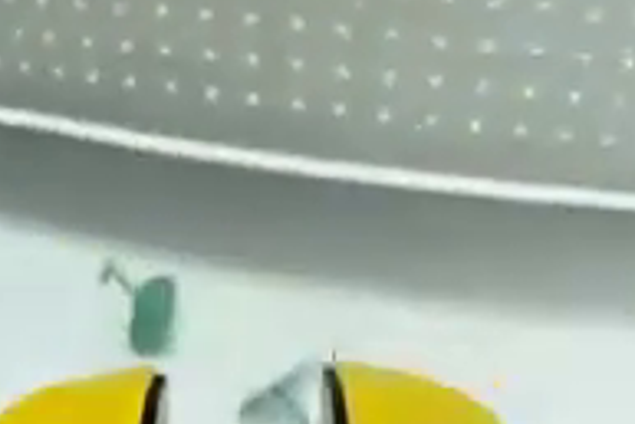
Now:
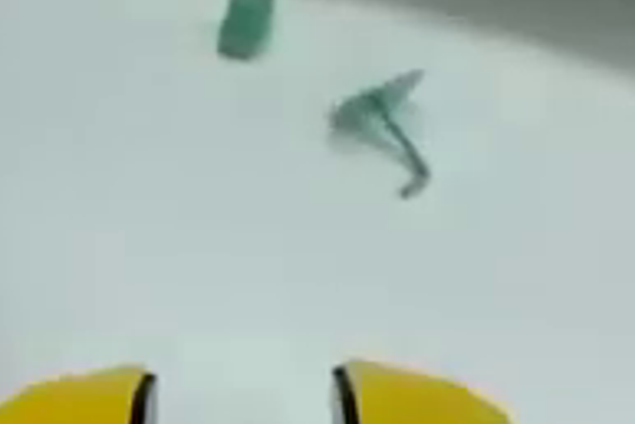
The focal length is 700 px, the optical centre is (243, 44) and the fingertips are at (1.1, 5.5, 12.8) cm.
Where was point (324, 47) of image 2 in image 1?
[228, 344]
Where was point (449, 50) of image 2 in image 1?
[351, 321]
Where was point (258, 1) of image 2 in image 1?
[160, 293]
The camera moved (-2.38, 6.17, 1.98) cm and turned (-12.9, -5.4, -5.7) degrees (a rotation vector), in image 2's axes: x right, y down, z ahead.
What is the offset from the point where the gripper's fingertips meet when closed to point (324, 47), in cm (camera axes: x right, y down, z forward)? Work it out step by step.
Match in image 1: (228, 344)
Lens distortion: too large to triangulate
Depth by eye ≈ 31.4 cm
Right of the camera = (x − centre x) × depth / focal length = (324 − 243) × 31.4 / 700 = 3.6 cm
Down from the camera = (y − centre y) × depth / focal length = (47 − 44) × 31.4 / 700 = 0.1 cm
From the fingertips = (right, down, depth) − fingertips = (3.6, 0.1, 31.4) − (1.1, 5.5, 12.8) = (2.5, -5.4, 18.6) cm
Between the fingers? no
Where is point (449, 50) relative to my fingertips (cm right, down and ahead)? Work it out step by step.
Match in image 1: (351, 321)
Lens distortion: too large to triangulate
Depth by eye ≈ 31.2 cm
Right of the camera ≈ 9.5 cm
Down from the camera ≈ 0.3 cm
From the fingertips = (right, down, depth) − fingertips = (9.5, 0.3, 31.2) − (1.1, 5.5, 12.8) = (8.4, -5.2, 18.4) cm
Between the fingers? no
